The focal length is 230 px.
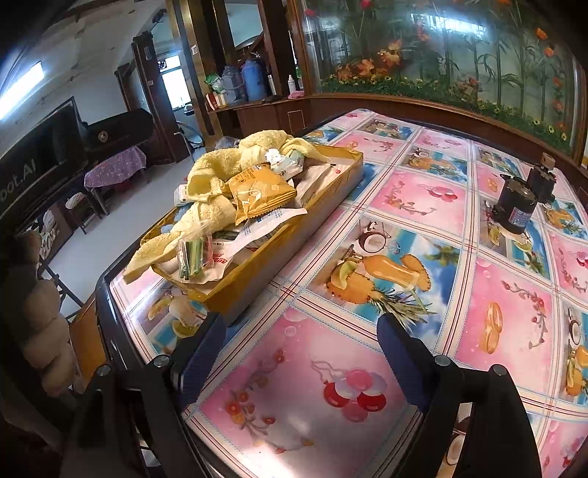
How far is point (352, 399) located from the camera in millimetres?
135

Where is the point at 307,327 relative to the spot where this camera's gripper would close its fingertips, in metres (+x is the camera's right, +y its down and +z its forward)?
(0.006, 0.025, 0.053)

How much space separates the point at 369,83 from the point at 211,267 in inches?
55.31

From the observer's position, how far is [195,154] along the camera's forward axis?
3.03m

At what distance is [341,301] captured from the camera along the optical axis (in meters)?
0.19

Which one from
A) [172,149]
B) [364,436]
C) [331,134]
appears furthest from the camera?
[172,149]

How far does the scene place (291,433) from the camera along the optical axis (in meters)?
0.12

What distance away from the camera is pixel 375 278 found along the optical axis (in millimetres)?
204

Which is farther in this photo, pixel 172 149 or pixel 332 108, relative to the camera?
pixel 172 149

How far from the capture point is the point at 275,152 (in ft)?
0.85

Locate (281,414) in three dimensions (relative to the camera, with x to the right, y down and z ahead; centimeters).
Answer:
(-1.3, 11.7, 13.4)

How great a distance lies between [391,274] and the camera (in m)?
0.20

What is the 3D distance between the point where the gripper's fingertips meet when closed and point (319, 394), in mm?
68

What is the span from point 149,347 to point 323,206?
244 mm

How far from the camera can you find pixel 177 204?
273 mm

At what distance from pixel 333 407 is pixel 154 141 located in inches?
166.22

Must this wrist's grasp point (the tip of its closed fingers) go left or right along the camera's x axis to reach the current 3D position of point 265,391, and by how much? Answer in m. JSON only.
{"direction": "left", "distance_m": 0.027}

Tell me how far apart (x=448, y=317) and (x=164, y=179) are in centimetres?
340.7

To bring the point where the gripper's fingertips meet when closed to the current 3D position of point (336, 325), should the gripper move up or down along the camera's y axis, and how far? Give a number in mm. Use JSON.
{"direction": "down", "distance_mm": 23}

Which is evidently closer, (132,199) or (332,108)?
(332,108)

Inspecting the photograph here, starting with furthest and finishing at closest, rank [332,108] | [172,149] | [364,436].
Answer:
[172,149] → [332,108] → [364,436]

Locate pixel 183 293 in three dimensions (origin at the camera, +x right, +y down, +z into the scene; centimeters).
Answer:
(-12.9, 4.5, 22.6)

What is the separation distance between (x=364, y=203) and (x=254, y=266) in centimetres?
17.6

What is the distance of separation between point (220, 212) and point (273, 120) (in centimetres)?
145.6

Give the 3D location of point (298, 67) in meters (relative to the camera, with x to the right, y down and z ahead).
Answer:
(-0.007, -1.243, 1.141)

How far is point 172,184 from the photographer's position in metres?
2.42

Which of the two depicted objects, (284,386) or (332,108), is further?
(332,108)
